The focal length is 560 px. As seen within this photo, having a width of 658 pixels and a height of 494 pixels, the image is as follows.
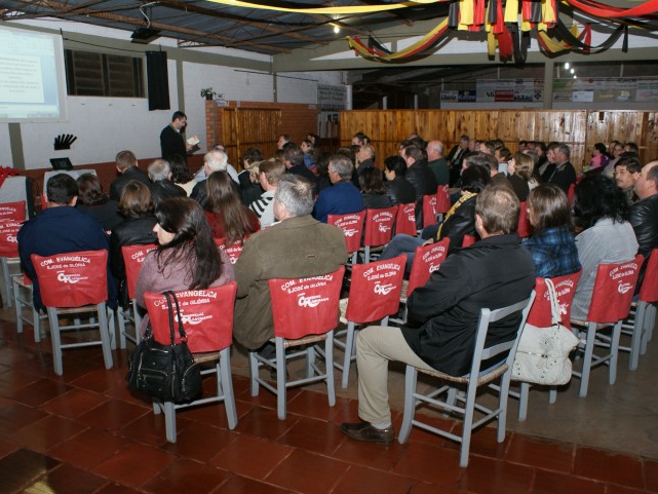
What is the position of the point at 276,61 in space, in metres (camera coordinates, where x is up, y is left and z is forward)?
(4.54, 1.28, 13.63)

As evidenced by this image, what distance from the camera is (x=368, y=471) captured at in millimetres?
2589

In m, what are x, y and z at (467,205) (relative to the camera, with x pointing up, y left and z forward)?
(0.30, -1.02, 4.11)

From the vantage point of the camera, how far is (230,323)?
276cm

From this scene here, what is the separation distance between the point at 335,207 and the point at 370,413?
2339mm

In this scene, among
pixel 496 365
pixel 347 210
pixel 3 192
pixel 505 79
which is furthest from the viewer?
pixel 505 79

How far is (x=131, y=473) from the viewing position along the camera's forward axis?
2.57 m

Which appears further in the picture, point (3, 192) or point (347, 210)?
point (3, 192)

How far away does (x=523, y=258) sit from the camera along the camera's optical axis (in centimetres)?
250

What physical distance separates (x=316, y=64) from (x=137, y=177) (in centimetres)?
901

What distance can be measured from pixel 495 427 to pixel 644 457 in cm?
70

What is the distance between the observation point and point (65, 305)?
11.2 feet

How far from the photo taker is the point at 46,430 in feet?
9.58

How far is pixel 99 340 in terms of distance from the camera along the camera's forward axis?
3936 mm

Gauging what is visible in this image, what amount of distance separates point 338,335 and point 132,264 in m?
1.48

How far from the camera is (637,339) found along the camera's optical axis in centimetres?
370

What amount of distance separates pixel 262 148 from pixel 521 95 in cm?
1091

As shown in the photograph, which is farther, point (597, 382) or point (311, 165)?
point (311, 165)

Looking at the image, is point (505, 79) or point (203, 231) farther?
point (505, 79)

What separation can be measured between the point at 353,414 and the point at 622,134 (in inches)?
469

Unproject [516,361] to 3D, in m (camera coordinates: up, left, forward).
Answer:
(-0.57, -0.94, 2.80)

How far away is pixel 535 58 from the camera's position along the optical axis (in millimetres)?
11888

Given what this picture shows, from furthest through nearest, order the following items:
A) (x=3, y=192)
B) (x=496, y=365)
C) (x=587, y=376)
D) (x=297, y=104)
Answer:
(x=297, y=104) > (x=3, y=192) > (x=587, y=376) > (x=496, y=365)
